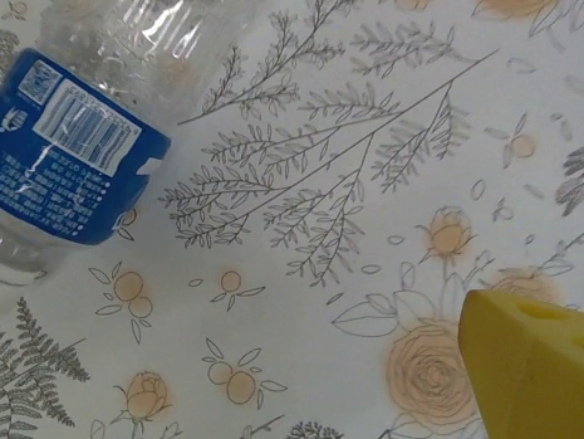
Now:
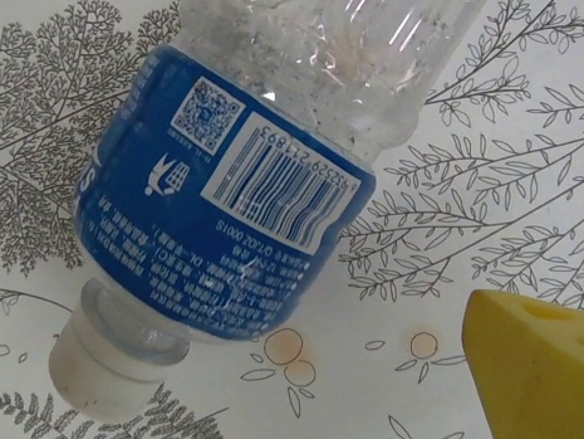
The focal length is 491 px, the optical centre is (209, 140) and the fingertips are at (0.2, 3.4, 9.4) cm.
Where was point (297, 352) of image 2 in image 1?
[139, 291]
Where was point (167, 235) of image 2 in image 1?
[11, 156]
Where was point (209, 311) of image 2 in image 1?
[37, 208]
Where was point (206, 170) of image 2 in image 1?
[37, 114]
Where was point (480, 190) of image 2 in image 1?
[268, 164]
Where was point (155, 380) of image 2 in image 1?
[14, 283]
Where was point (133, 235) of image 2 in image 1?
out of view
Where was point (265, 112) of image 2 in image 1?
[72, 78]
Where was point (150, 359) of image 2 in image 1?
[12, 265]
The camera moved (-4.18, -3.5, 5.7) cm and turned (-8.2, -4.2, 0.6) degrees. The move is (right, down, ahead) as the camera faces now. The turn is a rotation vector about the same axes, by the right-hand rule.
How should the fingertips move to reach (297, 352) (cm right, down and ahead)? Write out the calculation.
In image 1: (139, 291)
Lens distortion: small
Corrected for the turn = (139, 291) rotated by (8.2, 4.2, -0.6) degrees = (178, 216)
Shift in y = 216 - 352 = -136 px
Pixels from centre = 216 - 140 = 76 px
Depth = (focal length × move down - pixels from centre × move ahead) / shift = (491 × (-3.5) - 76 × 5.7) / (-136) = (-1718.5 - 433.2) / (-136) = -2151.7 / (-136) = 15.8 cm
Right of the camera = (x - centre x) × depth / focal length = (297 - 209) × 15.8 / 491 = 2.8 cm
Down from the camera = (y - centre y) × depth / focal length = (352 - 140) × 15.8 / 491 = 6.8 cm
From the fingertips = (right, down, depth) - fingertips = (2.8, 6.8, 15.8) - (0.2, 3.4, 9.4) = (2.6, 3.4, 6.4) cm
If I closed now, would that point be between the fingertips? no
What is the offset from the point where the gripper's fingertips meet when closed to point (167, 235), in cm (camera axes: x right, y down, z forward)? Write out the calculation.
In image 1: (11, 156)
Lens distortion: small
Corrected for the turn = (11, 156) rotated by (8.2, 4.2, -0.6) degrees = (51, 88)
Shift in y = 88 - 235 = -147 px
Pixels from centre = 88 - 140 = -52 px
Depth = (focal length × move down - pixels from centre × move ahead) / shift = (491 × (-3.5) - (-52) × 5.7) / (-147) = (-1718.5 - (-296.4)) / (-147) = -1422.1 / (-147) = 9.7 cm
Right of the camera = (x - centre x) × depth / focal length = (167 - 209) × 9.7 / 491 = -0.8 cm
Down from the camera = (y - centre y) × depth / focal length = (235 - 140) × 9.7 / 491 = 1.9 cm
From the fingertips = (right, down, depth) - fingertips = (-0.8, 1.9, 9.7) - (0.2, 3.4, 9.4) = (-1.0, -1.5, 0.3) cm
If I closed now, would that point be between the fingertips? maybe
